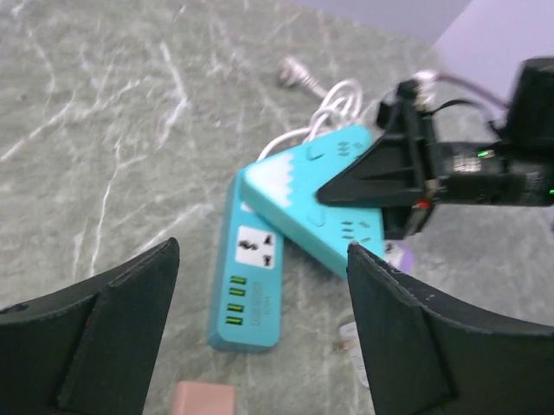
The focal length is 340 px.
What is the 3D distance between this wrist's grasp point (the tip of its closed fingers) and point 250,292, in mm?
123

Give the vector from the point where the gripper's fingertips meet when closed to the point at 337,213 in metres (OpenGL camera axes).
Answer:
(0.055, 0.015, -0.125)

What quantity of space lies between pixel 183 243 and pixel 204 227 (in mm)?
25

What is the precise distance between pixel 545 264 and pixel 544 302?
0.270 feet

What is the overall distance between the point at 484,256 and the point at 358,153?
0.30 meters

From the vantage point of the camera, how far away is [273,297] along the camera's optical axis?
26.8 cm

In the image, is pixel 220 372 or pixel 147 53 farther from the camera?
pixel 147 53

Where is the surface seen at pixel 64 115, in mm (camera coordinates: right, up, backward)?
(-190, 85, -302)

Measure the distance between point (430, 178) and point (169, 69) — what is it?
304 millimetres

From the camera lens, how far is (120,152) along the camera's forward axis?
0.31 meters

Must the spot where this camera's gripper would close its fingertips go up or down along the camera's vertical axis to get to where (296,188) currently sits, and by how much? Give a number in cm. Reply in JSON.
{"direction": "up", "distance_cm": 3.6}

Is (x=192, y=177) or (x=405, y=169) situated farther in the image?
(x=192, y=177)

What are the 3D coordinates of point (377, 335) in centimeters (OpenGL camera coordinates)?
(3.1, -3.9, -10.4)

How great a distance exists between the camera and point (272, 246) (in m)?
0.29

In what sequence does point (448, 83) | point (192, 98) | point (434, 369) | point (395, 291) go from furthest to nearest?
point (448, 83)
point (192, 98)
point (395, 291)
point (434, 369)

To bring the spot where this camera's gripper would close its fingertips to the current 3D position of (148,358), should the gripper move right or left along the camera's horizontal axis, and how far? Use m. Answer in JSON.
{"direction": "left", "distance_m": 0.037}

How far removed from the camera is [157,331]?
124 millimetres

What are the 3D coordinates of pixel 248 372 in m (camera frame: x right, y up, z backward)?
(-0.022, -0.127, -0.263)

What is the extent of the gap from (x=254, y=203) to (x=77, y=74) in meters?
0.22

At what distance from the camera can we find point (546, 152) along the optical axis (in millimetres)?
269

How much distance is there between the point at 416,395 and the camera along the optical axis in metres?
0.08

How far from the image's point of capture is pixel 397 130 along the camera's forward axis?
290mm

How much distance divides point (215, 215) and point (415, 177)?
177 millimetres

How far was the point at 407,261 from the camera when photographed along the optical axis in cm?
36.4

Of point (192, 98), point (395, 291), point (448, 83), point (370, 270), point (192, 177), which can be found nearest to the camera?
point (395, 291)

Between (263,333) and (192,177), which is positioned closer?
(263,333)

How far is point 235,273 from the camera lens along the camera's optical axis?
0.27 metres
